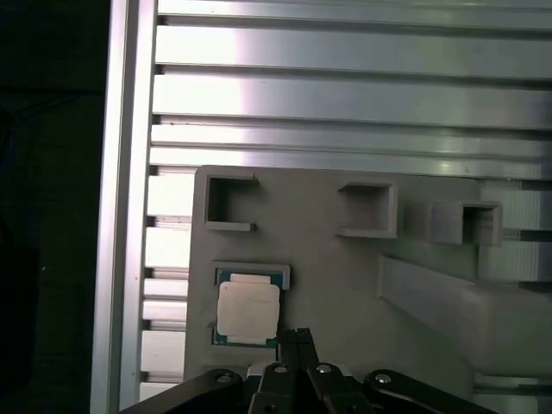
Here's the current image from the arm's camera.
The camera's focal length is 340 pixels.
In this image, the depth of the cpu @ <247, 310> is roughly 9.5 inches.
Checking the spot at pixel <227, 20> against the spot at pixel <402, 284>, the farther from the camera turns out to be the spot at pixel <227, 20>.
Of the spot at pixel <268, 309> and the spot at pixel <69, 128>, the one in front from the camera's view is the spot at pixel <268, 309>.
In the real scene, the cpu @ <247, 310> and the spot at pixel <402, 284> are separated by 4.2 inches, point to point.
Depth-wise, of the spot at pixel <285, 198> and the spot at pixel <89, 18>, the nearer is the spot at pixel <285, 198>.
